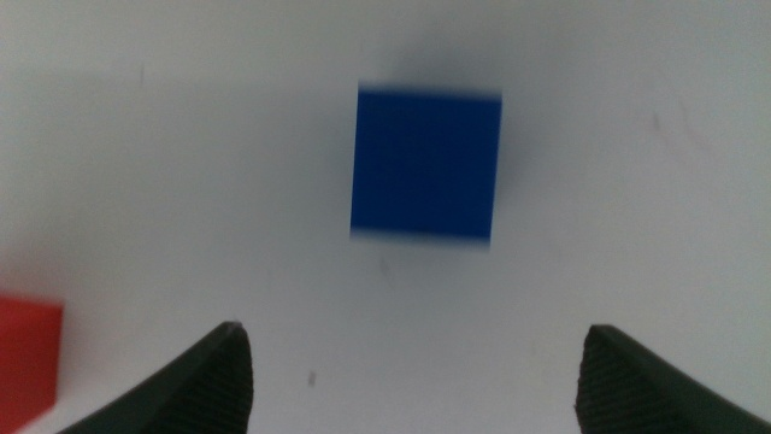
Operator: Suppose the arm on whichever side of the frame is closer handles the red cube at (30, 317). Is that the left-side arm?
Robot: yes
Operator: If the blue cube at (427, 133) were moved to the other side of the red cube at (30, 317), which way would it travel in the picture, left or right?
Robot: left
